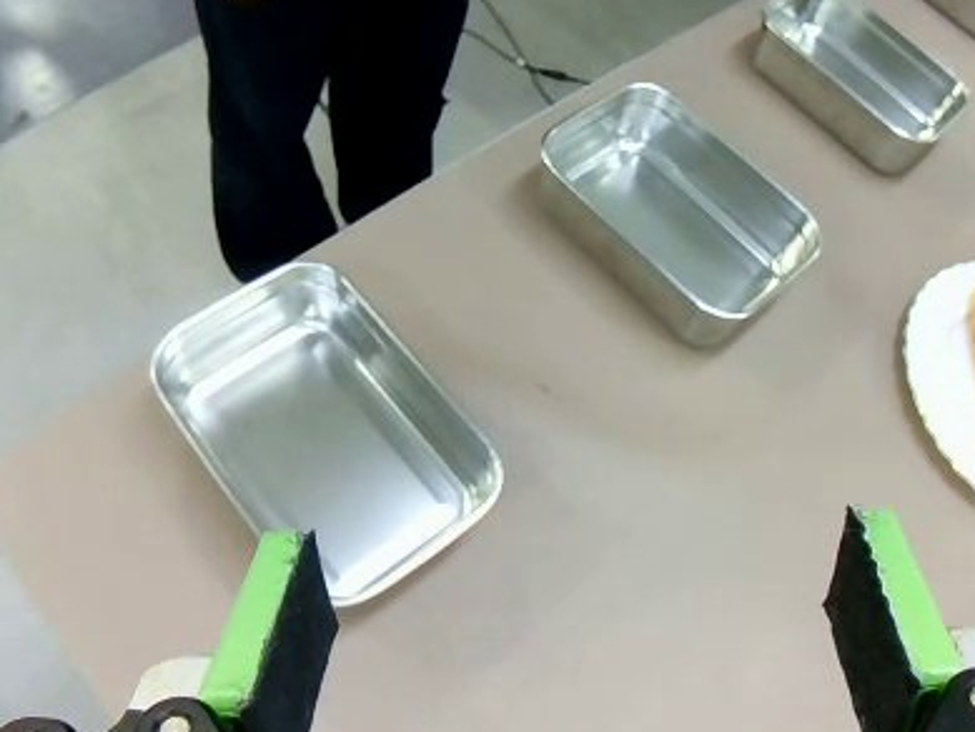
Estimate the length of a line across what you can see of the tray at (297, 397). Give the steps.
Real size ≈ 12.6 cm
Edge pixels: (237, 502), (407, 354)
Size in the image = √((407 − 237)² + (502 − 354)²) = 225 px
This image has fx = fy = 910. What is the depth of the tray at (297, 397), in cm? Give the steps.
Depth = focal length × real size ÷ size in the image = 910 × 12.6 ÷ 225 = 51.0 cm
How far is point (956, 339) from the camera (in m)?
0.62
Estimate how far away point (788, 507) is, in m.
0.55
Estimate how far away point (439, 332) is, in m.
0.57
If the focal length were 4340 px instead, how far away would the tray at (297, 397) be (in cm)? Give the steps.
Depth = focal length × real size ÷ size in the image = 4340 × 12.6 ÷ 225 = 243.0 cm
